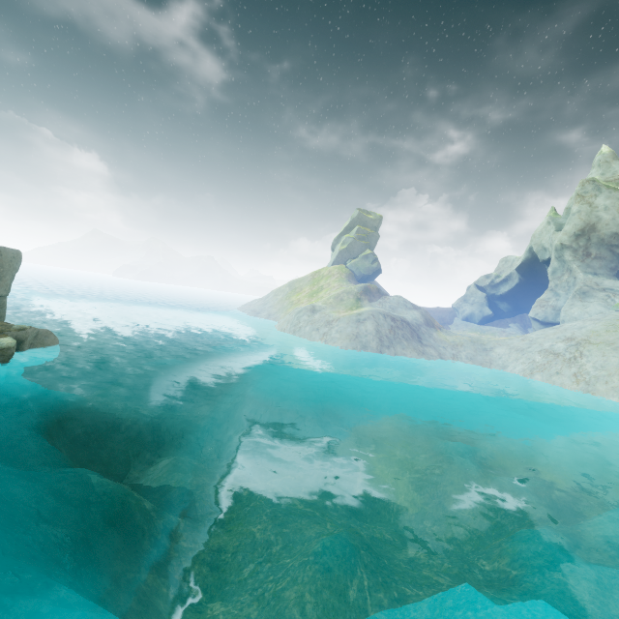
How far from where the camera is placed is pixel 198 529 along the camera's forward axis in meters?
14.7

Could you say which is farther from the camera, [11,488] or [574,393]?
[574,393]

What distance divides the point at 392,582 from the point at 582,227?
168 feet

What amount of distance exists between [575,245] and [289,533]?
168 ft

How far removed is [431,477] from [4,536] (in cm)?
2044

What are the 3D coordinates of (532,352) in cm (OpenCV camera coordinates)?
(2382, 460, 3306)

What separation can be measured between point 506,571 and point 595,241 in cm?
4729

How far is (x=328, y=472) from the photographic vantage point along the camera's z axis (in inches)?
842

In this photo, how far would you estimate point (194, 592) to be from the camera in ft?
38.4

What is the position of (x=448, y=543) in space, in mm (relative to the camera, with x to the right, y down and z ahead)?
(7336, 12346, 16359)

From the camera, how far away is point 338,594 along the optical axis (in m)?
10.2

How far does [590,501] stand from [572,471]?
2.21 m

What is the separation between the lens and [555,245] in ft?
144

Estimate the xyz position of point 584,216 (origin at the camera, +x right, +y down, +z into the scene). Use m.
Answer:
(37.92, -12.86, 42.66)

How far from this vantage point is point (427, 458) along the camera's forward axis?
2119 cm

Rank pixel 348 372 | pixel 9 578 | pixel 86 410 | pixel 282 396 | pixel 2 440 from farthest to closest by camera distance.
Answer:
1. pixel 348 372
2. pixel 282 396
3. pixel 86 410
4. pixel 2 440
5. pixel 9 578

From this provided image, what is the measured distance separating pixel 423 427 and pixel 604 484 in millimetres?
10951

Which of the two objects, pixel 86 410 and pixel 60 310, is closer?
pixel 86 410

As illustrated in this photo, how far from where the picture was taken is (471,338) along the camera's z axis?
3903 centimetres

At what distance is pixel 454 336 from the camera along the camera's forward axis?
39.8 metres

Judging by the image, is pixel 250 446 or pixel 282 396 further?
pixel 282 396

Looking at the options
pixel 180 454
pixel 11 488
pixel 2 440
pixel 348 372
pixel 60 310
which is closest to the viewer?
pixel 11 488

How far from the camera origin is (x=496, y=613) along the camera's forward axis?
641 cm
